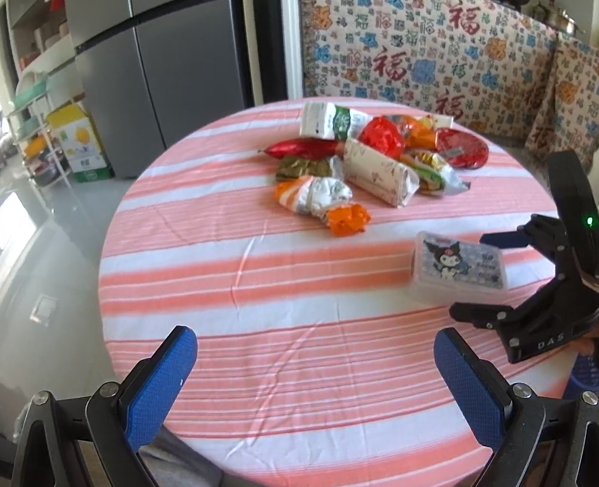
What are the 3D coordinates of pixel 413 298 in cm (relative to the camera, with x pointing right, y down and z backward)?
(9.1, 4.4, -20.7)

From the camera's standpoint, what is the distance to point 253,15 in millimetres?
639

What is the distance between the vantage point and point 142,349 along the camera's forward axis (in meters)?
0.19

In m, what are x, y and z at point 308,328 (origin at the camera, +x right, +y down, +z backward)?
(0.006, 0.064, -0.202)

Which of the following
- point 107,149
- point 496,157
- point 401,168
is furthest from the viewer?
point 107,149

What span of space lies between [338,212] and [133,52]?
1.00m

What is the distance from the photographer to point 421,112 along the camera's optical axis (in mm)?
494

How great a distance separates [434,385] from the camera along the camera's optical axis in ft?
0.53

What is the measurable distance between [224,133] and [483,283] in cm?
43.0

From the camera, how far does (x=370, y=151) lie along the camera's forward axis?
0.901 feet

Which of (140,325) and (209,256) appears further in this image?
(209,256)

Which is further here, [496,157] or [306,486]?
[496,157]

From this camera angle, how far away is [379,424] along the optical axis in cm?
14.8

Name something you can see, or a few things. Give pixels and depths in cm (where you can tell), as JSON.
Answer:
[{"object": "fridge", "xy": [156, 51], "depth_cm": 69.7}, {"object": "box", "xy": [461, 266], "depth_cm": 19.2}, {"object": "blue basket", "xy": [589, 374]}]

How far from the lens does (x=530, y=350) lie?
5.13 inches

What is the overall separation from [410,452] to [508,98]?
1.13 metres

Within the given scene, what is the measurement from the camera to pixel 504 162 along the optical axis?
363 millimetres

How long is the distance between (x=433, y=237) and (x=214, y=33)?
34.61 inches
